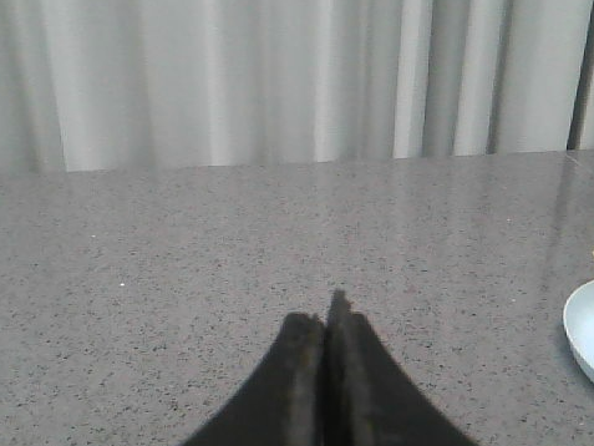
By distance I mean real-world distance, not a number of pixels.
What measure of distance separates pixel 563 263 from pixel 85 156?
552 mm

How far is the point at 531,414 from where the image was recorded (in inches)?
14.52

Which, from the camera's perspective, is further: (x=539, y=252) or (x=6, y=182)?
(x=6, y=182)

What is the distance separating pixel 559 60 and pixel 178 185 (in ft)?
1.654

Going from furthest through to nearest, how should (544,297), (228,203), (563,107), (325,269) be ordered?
(563,107)
(228,203)
(325,269)
(544,297)

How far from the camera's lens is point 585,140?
829 millimetres

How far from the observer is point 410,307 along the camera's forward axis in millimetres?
477

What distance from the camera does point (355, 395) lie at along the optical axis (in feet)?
0.287

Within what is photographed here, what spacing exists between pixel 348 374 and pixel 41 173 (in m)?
0.743

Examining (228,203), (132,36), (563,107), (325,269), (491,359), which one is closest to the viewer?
(491,359)

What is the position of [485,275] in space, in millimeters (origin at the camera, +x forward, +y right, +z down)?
(518, 161, 45)

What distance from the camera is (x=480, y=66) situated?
2.504 ft

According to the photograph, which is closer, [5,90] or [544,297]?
[544,297]

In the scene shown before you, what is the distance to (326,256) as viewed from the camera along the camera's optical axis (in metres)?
0.556

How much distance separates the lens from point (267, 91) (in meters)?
0.764

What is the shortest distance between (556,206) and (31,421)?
0.535 meters

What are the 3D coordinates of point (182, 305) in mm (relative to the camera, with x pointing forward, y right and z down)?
(487, -90, 65)

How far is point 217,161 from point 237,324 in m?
0.357

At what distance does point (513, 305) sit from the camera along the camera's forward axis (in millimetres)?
475

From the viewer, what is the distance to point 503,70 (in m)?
0.792

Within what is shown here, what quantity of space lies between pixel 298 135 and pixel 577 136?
388 millimetres

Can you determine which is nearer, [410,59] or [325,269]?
[325,269]

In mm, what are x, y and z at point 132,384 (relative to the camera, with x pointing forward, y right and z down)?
(405, -106, 104)
